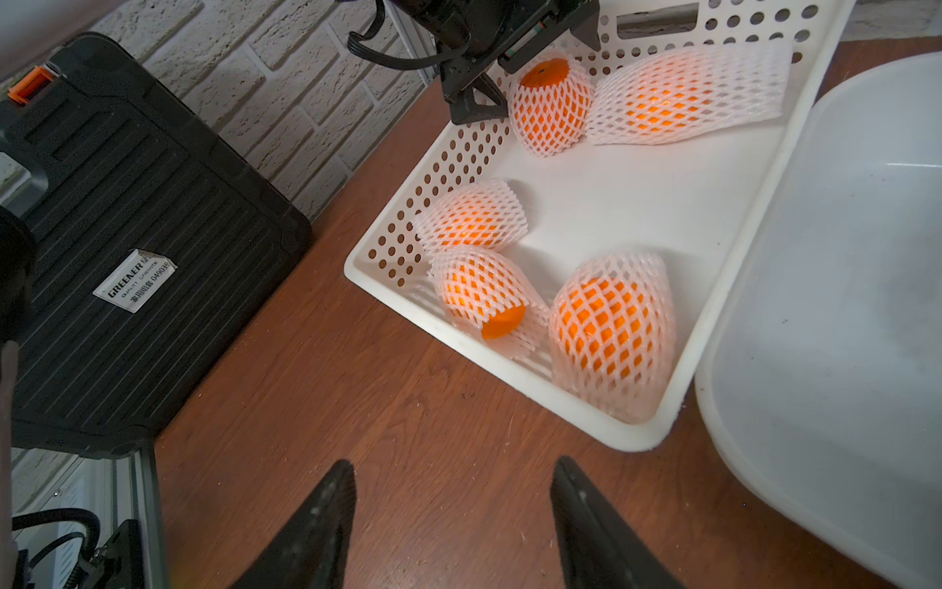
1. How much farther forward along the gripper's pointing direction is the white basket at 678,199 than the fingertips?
20.2 cm
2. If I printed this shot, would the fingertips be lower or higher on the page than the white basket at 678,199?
Lower
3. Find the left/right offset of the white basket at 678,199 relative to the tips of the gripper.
Right: 17.5 cm
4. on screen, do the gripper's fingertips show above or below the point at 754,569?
Above
